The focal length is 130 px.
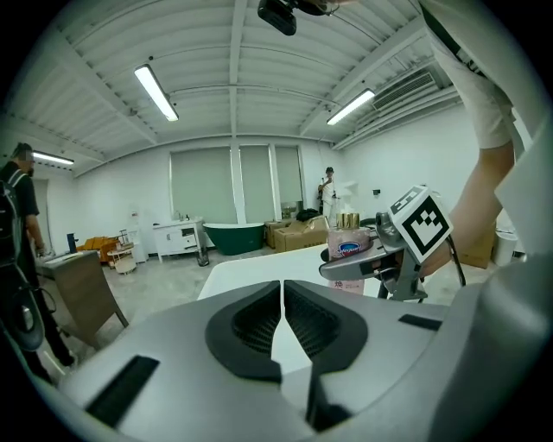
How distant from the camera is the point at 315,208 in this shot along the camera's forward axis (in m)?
3.600

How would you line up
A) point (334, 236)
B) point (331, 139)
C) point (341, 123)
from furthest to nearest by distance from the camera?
point (331, 139)
point (341, 123)
point (334, 236)

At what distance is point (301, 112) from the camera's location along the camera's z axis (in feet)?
7.557

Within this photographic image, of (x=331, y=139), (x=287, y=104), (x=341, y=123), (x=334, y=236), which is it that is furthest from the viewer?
(x=331, y=139)

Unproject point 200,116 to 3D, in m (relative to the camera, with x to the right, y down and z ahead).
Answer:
(-1.537, -2.066, 1.963)

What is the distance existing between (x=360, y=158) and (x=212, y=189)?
402.1cm

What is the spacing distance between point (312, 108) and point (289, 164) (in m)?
1.529

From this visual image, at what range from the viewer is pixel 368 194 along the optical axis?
3116 mm

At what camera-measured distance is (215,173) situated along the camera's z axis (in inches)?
113.82

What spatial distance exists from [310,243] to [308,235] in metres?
0.138

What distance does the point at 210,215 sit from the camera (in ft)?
9.614

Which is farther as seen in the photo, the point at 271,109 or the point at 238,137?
the point at 238,137

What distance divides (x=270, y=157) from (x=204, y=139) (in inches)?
68.05

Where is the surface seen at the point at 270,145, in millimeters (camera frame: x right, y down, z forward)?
(-188, -1943, 3140)

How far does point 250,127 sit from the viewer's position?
270.0 cm

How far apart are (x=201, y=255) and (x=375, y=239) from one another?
9.543 feet

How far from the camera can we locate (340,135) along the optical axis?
3256mm

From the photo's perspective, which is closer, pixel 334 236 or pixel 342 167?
pixel 334 236

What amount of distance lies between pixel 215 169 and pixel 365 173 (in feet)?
12.886

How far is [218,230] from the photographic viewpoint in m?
2.278

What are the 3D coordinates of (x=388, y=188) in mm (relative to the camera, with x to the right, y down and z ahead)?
(2630, -736, 2520)

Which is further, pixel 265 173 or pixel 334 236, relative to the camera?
pixel 265 173

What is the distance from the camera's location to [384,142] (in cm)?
230.4
